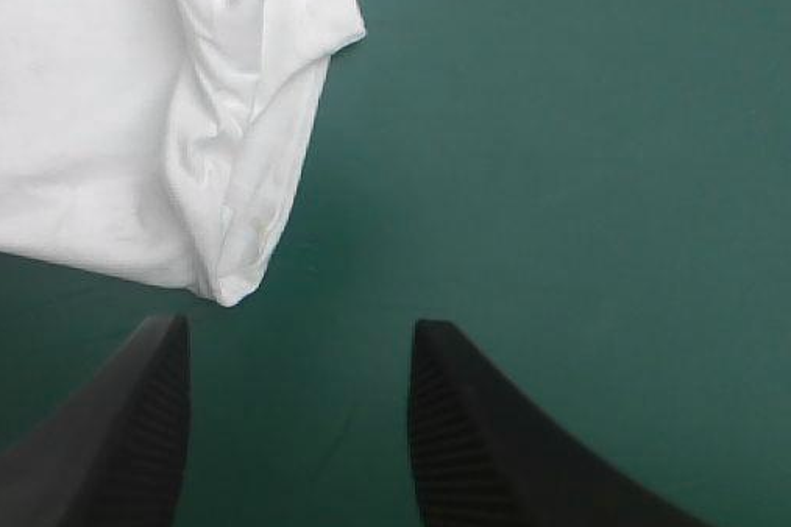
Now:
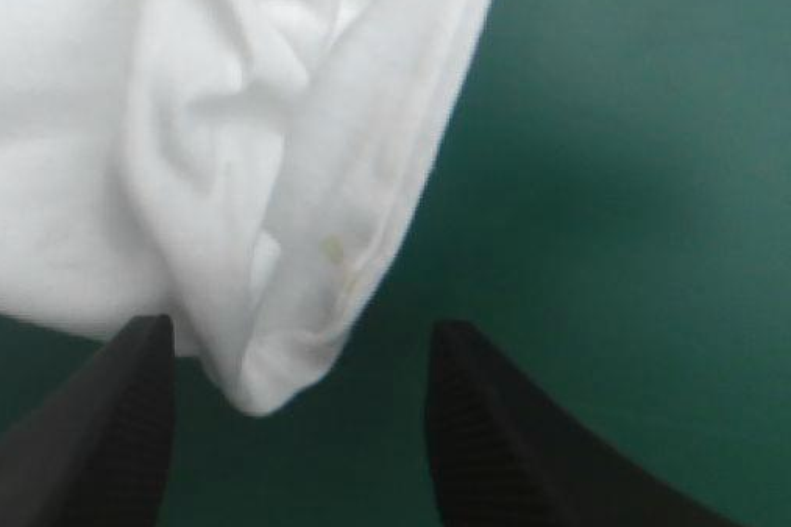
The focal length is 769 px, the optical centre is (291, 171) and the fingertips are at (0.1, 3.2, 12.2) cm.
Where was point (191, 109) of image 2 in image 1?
[194, 144]
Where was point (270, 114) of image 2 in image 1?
[227, 151]
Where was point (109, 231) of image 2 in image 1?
[145, 222]
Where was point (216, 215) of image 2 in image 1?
[205, 193]
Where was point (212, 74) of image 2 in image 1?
[204, 128]
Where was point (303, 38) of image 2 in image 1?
[240, 115]
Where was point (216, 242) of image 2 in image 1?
[205, 206]
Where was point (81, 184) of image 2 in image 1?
[130, 200]
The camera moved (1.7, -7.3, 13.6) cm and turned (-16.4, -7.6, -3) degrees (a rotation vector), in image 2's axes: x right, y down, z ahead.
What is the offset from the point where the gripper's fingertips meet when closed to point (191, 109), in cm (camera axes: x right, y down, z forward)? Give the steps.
In image 1: (194, 144)
Lens distortion: small
With the camera's turn undone = (194, 144) rotated by (16.4, 7.6, 3) degrees = (302, -87)
Disparity in y = -87 − 109 = -196 px
Pixels from centre = -87 − 171 = -258 px
Depth = (focal length × move down − pixels from centre × move ahead) / disparity = (769 × (-7.3) − (-258) × 13.6) / (-196) = (-5613.7 − (-3508.8)) / (-196) = -2104.9 / (-196) = 10.7 cm
Right of the camera = (x − centre x) × depth / focal length = (191 − 291) × 10.7 / 769 = -1.4 cm
Down from the camera = (y − centre y) × depth / focal length = (109 − 171) × 10.7 / 769 = -0.9 cm
From the fingertips = (right, down, depth) − fingertips = (-1.4, -0.9, 10.7) − (0.1, 3.2, 12.2) = (-1.5, -4.1, -1.5) cm
Between the fingers? no
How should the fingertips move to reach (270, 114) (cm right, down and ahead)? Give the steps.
In image 1: (227, 151)
Lens distortion: small
With the camera's turn undone = (227, 151) rotated by (16.4, 7.6, 3) degrees = (336, -78)
Disparity in y = -78 − 114 = -192 px
Pixels from centre = -78 − 171 = -249 px
Depth = (focal length × move down − pixels from centre × move ahead) / disparity = (769 × (-7.3) − (-249) × 13.6) / (-192) = (-5613.7 − (-3386.4)) / (-192) = -2227.3 / (-192) = 11.6 cm
Right of the camera = (x − centre x) × depth / focal length = (270 − 291) × 11.6 / 769 = -0.3 cm
Down from the camera = (y − centre y) × depth / focal length = (114 − 171) × 11.6 / 769 = -0.9 cm
From the fingertips = (right, down, depth) − fingertips = (-0.3, -0.9, 11.6) − (0.1, 3.2, 12.2) = (-0.4, -4.1, -0.6) cm
Between the fingers? no
